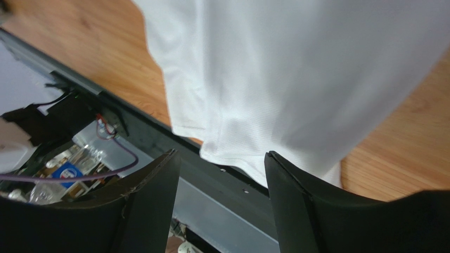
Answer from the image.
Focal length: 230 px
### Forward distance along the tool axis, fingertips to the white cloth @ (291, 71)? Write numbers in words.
three centimetres

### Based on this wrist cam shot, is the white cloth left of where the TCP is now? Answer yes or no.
no

